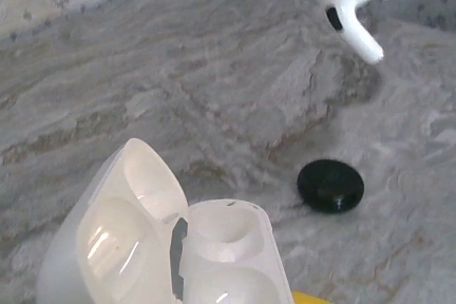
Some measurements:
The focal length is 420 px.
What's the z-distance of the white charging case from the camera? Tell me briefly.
About 6cm.
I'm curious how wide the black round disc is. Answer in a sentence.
I'd say 5cm.
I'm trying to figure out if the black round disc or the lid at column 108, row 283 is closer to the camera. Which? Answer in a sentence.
The lid is nearer.
